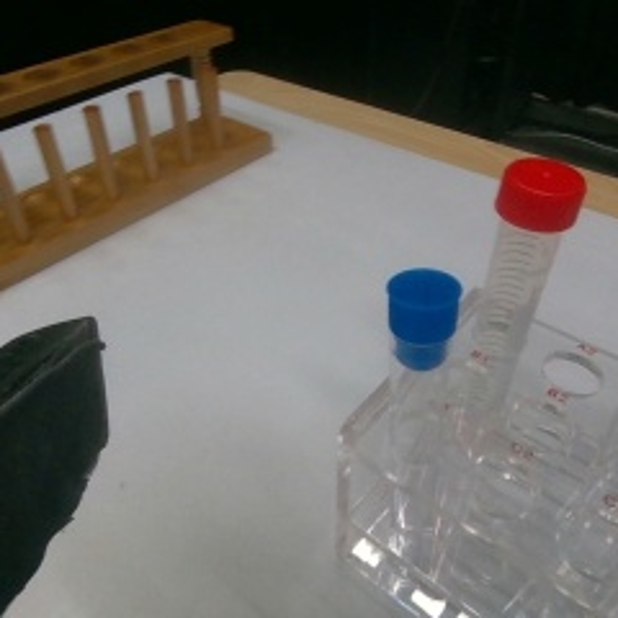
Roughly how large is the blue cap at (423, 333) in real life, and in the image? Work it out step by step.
Physical size ≈ 2.3 cm
Endpoints: (423, 269), (423, 369)
Apparent size = 369 − 269 = 100 px
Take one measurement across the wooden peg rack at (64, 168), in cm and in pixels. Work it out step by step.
Physical size ≈ 10.7 cm
Endpoints: (28, 69), (92, 243)
Apparent size = √((92 − 28)² + (243 − 69)²) = 185 px
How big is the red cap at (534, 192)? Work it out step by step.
Physical size ≈ 1.9 cm
Endpoints: (503, 182), (577, 207)
Apparent size = √((577 − 503)² + (207 − 182)²) = 78 px
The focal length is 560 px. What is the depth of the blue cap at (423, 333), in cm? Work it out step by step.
Distance = focal length × physical size / apparent size = 560 × 2.3 / 100 = 12.9 cm
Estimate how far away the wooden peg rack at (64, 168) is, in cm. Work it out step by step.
Distance = focal length × physical size / apparent size = 560 × 10.7 / 185 = 32.4 cm
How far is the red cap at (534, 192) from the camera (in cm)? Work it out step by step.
Distance = focal length × physical size / apparent size = 560 × 1.9 / 78 = 13.6 cm
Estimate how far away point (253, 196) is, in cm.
38.3
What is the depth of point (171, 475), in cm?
22.0
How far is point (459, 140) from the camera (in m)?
0.490
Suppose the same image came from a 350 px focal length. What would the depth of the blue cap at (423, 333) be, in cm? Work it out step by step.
Distance = focal length × physical size / apparent size = 350 × 2.3 / 100 = 8.0 cm
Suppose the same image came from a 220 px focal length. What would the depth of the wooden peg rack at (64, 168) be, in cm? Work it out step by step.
Distance = focal length × physical size / apparent size = 220 × 10.7 / 185 = 12.7 cm
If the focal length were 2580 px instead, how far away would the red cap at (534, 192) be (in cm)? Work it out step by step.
Distance = focal length × physical size / apparent size = 2580 × 1.9 / 78 = 62.8 cm
